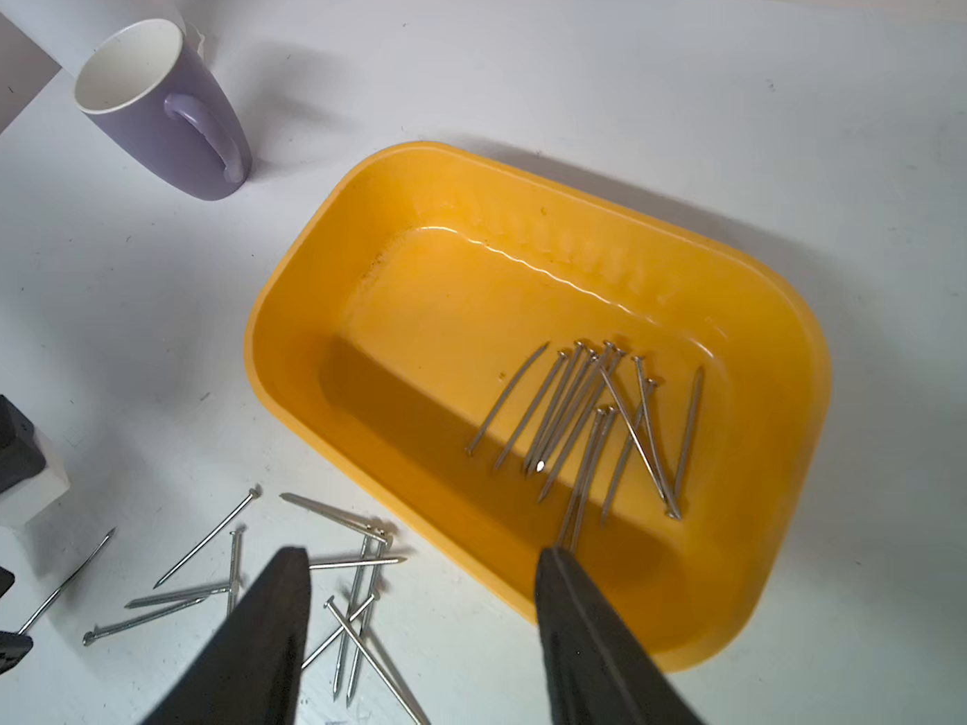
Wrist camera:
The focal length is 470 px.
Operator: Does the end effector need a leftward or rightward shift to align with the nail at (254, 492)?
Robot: Left!
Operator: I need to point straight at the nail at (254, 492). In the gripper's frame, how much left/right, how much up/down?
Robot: Go 9.8 cm left and 12.6 cm down.
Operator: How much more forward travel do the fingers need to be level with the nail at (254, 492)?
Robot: Estimated 13.5 cm.
